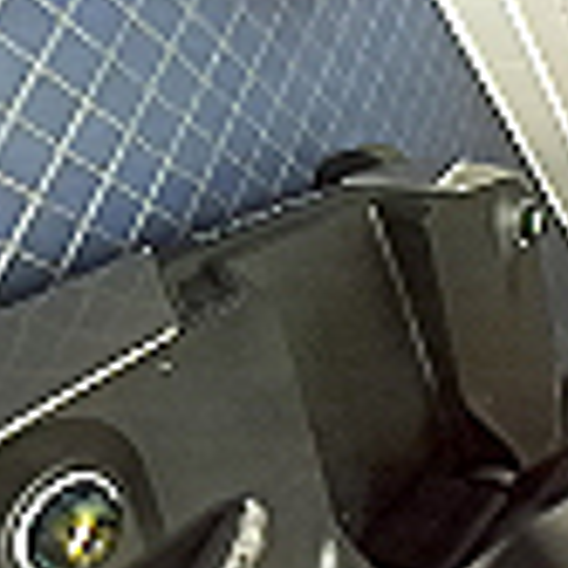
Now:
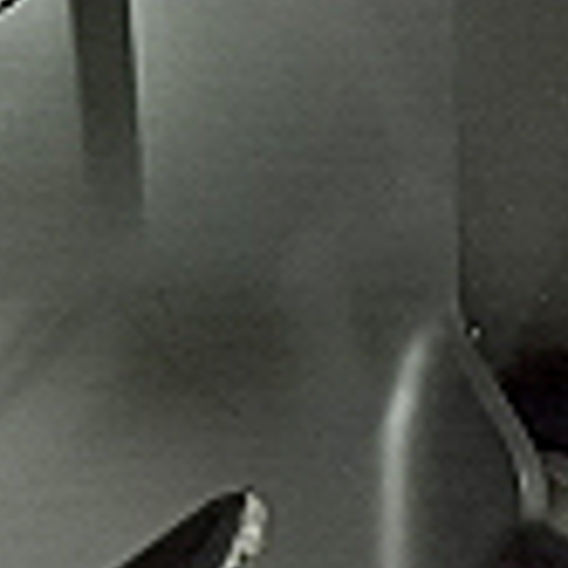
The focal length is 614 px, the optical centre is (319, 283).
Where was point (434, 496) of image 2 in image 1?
out of view
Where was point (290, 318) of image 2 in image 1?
out of view
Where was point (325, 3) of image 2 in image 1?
[248, 428]
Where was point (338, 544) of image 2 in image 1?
out of view
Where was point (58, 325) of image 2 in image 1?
out of view
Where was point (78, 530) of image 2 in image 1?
out of view
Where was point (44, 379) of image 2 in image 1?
out of view
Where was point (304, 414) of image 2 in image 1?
out of view
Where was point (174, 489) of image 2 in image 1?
out of view
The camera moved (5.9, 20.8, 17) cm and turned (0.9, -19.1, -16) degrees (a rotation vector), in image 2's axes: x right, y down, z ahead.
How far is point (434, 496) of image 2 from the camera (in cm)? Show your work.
Match in image 1: out of view, so can't triangulate
Depth ≈ 23.9 cm
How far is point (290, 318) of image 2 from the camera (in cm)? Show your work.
Match in image 1: out of view, so can't triangulate
Depth ≈ 22.3 cm
